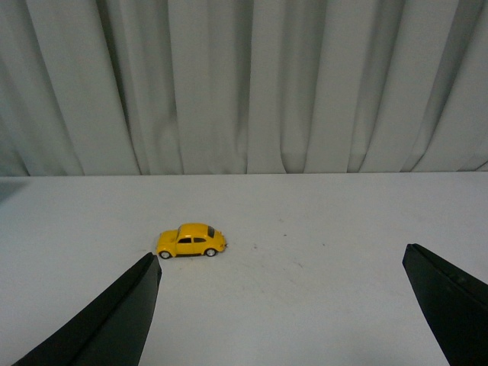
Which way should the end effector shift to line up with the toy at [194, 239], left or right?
Left

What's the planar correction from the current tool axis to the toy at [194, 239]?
3.2 in left / 8.4 in down

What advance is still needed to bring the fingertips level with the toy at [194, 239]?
About 10.3 in

